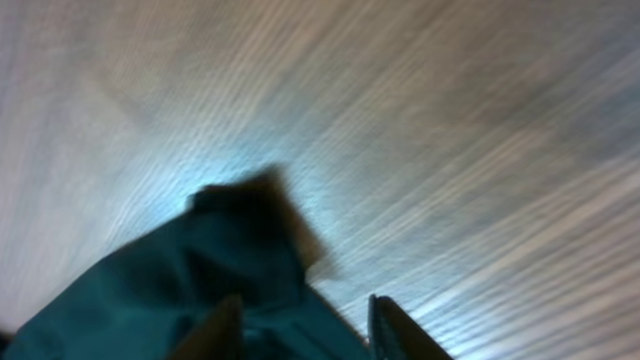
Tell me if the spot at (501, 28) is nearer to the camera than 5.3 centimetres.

nope

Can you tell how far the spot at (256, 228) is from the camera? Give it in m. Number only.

0.179

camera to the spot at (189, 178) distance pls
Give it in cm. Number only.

19.6

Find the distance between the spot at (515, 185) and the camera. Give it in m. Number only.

0.137

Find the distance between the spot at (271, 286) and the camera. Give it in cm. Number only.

17.8

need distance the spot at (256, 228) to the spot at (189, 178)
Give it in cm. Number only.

5.0

